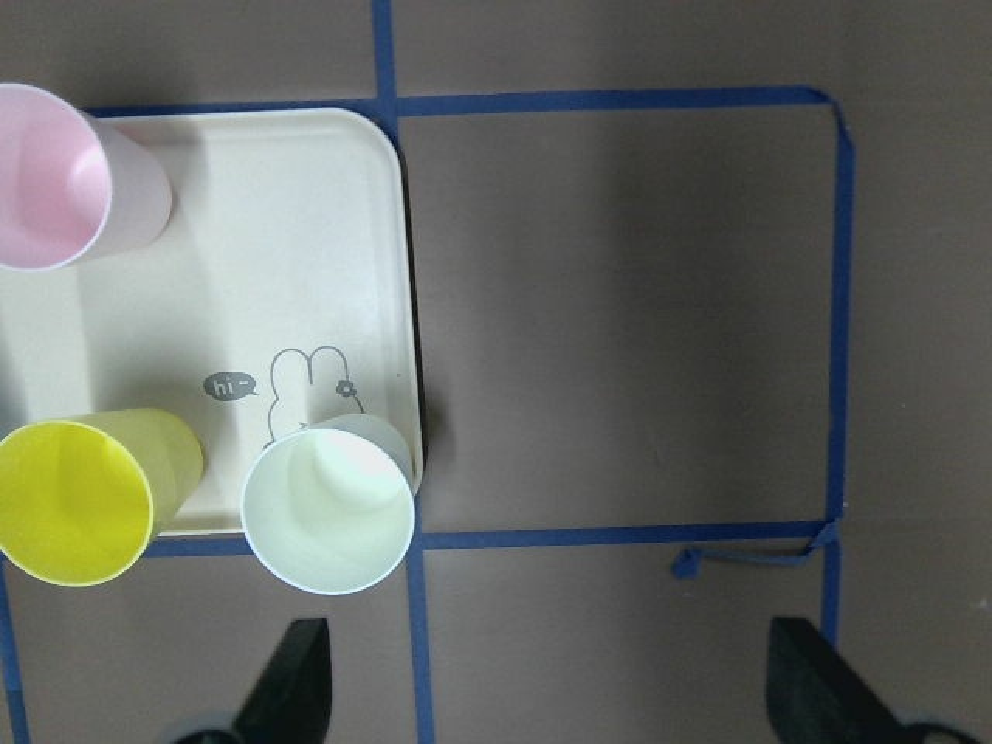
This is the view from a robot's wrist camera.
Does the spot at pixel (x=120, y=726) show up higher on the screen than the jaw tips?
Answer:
No.
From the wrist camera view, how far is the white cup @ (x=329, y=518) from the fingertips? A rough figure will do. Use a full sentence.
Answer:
The Euclidean distance from the gripper fingertips to the white cup @ (x=329, y=518) is 25 centimetres.
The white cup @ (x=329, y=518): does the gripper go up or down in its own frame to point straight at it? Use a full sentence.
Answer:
To aim directly at the white cup @ (x=329, y=518), the end effector must shift, in its own frame, down.
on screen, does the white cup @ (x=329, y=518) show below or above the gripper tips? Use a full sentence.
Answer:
In the photo, the white cup @ (x=329, y=518) is above the gripper tips.
